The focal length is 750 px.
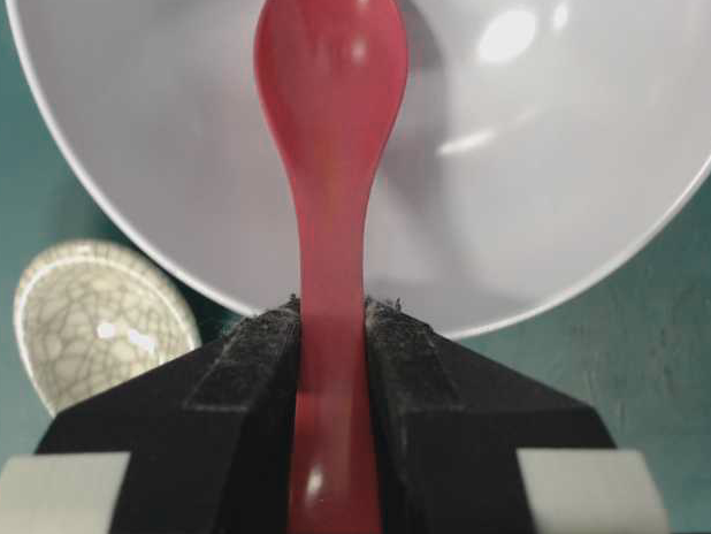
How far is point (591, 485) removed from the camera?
78 millimetres

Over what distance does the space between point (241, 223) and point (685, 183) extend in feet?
0.326

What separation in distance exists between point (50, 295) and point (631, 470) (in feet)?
0.649

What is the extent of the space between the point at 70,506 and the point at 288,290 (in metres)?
0.106

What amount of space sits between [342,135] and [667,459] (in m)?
0.162

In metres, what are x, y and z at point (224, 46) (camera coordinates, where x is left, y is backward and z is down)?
(0.033, -0.187, -0.055)

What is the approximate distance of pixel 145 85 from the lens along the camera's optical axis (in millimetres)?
175

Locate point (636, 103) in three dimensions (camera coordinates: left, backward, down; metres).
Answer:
(-0.060, -0.162, -0.035)

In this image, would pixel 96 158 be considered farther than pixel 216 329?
No

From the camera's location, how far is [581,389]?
240 millimetres

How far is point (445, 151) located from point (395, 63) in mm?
30

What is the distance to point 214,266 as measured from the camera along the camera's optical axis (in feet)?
0.571

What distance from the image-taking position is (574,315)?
0.753 feet

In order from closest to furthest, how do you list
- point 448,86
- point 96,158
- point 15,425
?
point 96,158, point 448,86, point 15,425

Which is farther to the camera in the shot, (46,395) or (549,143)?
(46,395)

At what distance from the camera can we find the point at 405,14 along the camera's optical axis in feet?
0.607

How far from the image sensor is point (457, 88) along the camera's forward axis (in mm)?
190

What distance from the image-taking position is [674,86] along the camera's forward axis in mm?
154

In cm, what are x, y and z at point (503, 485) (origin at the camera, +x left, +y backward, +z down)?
(-1.6, -7.8, 2.3)

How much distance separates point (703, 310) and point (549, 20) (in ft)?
0.330

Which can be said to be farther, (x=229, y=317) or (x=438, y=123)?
(x=229, y=317)

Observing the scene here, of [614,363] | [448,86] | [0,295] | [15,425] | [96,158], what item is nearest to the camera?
[96,158]

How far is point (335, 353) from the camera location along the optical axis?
5.92 inches
